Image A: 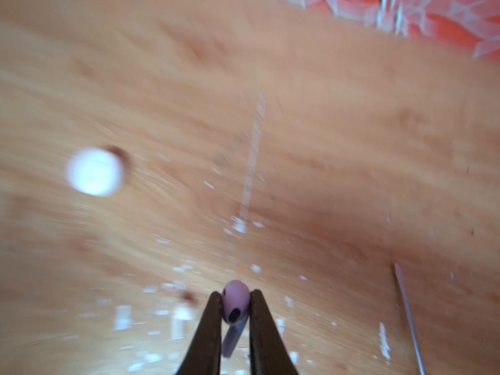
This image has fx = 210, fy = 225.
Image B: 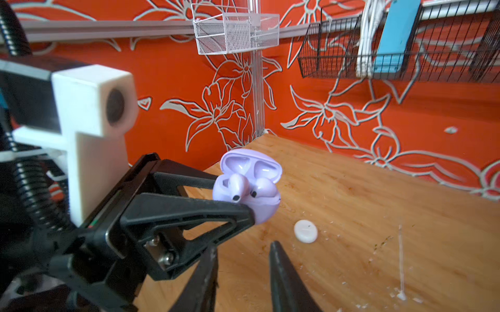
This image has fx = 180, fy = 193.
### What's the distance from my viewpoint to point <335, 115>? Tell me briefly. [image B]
Measured from the camera, point <335, 115> is 64.1 centimeters away.

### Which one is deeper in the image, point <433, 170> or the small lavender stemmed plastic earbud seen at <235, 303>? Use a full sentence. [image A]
Of the small lavender stemmed plastic earbud seen at <235, 303> and point <433, 170>, the more distant from the viewpoint is point <433, 170>.

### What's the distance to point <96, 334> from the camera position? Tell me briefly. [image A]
Point <96, 334> sits 19.5 centimeters from the camera.

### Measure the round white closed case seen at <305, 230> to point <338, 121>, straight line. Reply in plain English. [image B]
Straight-line distance, the round white closed case seen at <305, 230> to point <338, 121>: 42.5 centimeters.

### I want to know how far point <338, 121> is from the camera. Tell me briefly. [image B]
The camera sees point <338, 121> at a depth of 63.9 centimeters.

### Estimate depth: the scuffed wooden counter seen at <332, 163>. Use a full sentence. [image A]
The distance between the lens and the scuffed wooden counter seen at <332, 163> is 27.5 centimeters.

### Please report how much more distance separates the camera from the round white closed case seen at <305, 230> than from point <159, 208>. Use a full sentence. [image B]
Relative to the camera, the round white closed case seen at <305, 230> is deeper than point <159, 208> by 27.1 centimeters.

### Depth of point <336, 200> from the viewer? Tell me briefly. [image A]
The range from the camera to point <336, 200> is 26.0 centimeters.

